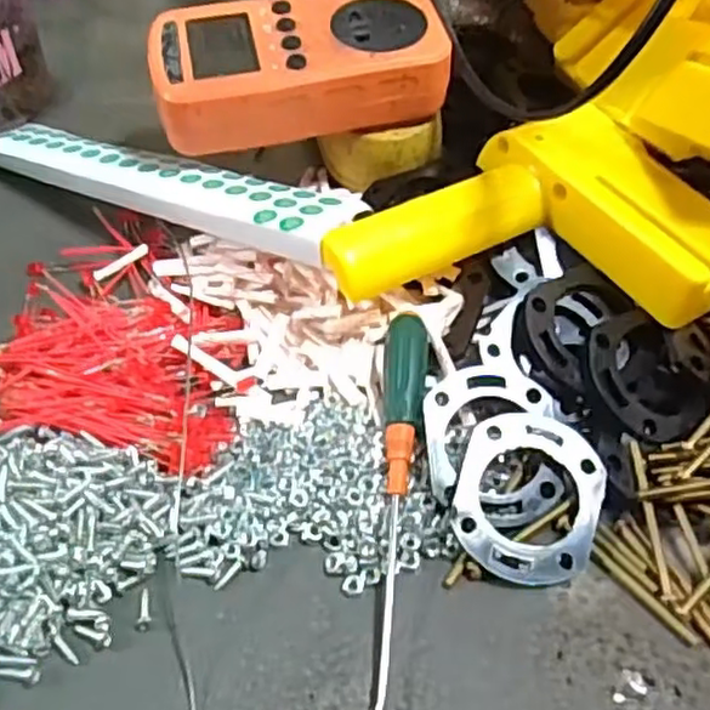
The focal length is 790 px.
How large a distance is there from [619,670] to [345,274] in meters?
0.161

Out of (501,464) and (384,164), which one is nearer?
(501,464)

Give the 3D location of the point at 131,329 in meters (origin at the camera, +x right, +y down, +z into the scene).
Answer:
(-0.092, -0.011, 0.322)

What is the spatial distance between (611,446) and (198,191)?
0.195 meters

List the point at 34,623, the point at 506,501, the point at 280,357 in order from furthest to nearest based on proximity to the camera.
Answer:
the point at 280,357
the point at 506,501
the point at 34,623

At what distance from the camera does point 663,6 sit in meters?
0.230

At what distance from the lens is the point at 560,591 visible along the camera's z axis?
0.271 meters

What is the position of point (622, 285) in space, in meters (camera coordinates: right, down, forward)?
(0.103, -0.027, 0.309)

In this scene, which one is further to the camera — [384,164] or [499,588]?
[384,164]

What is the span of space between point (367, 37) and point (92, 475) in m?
0.218

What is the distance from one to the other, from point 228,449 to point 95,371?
0.063m

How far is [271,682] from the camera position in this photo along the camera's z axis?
0.843 feet

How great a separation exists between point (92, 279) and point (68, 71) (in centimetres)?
18.1

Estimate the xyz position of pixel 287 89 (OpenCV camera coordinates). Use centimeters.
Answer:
(-2.9, -11.2, 33.0)

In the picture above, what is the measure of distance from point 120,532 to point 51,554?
24mm

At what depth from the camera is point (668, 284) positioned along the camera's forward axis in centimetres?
29.2

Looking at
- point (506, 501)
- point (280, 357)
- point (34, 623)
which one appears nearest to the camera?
point (34, 623)

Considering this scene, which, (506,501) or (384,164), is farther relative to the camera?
(384,164)

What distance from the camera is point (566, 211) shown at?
321 mm

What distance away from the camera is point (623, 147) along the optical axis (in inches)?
12.95

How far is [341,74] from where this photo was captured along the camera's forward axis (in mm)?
332

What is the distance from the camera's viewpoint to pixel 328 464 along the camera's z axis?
291 millimetres

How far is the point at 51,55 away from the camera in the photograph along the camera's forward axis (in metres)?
0.466
